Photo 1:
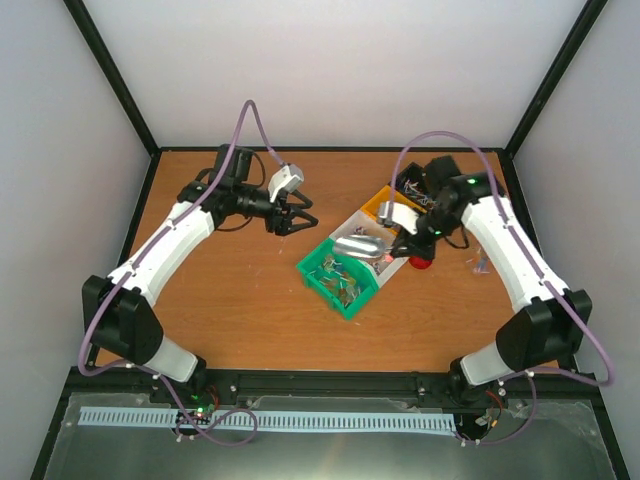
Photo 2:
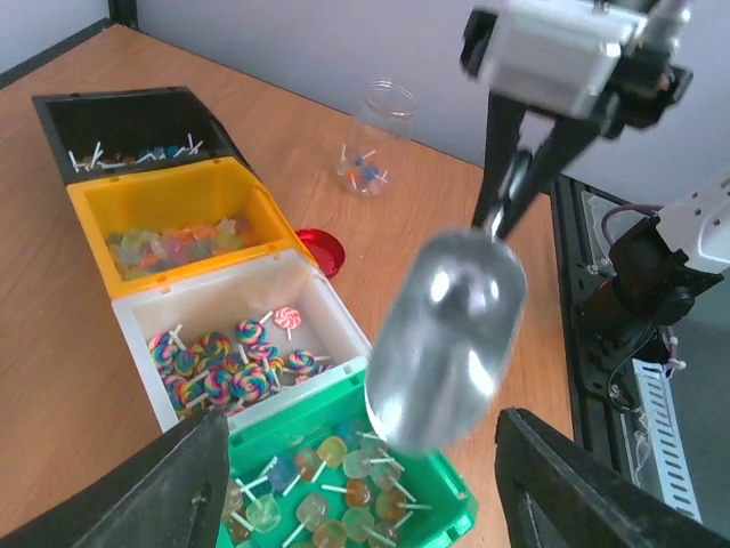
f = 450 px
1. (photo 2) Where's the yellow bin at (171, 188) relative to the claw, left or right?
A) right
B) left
B
